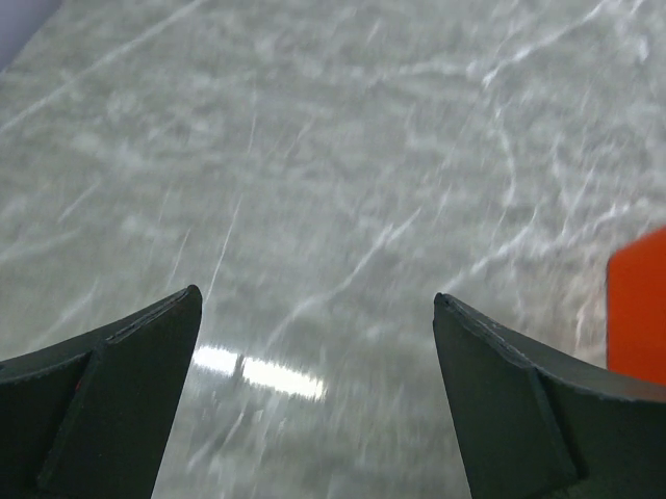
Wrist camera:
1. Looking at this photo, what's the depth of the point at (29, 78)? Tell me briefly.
The camera is 26.9cm from the point at (29, 78).
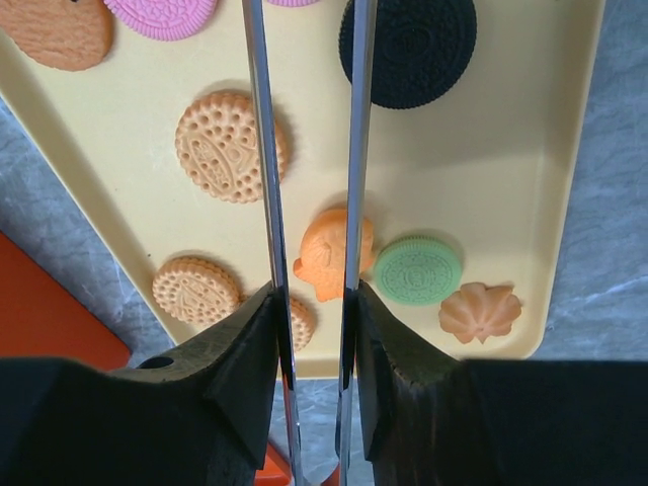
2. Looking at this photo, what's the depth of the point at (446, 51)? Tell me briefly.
The camera is 13.3cm from the point at (446, 51).
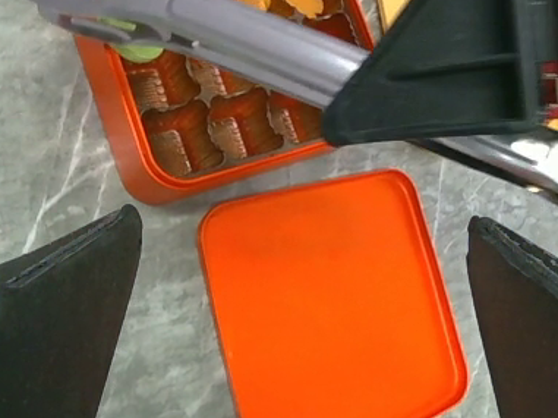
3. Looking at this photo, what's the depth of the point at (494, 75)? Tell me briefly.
The camera is 18.5cm from the point at (494, 75).
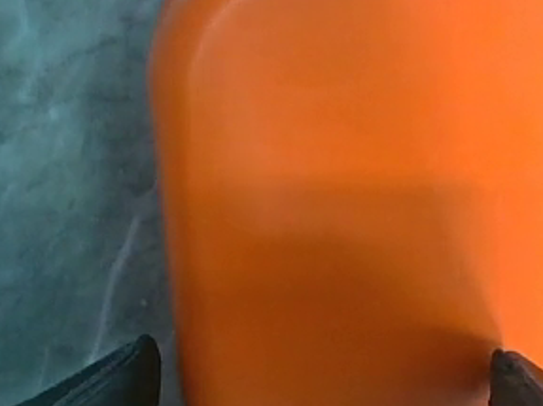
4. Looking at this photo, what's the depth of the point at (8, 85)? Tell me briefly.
The camera is 15.2cm from the point at (8, 85).
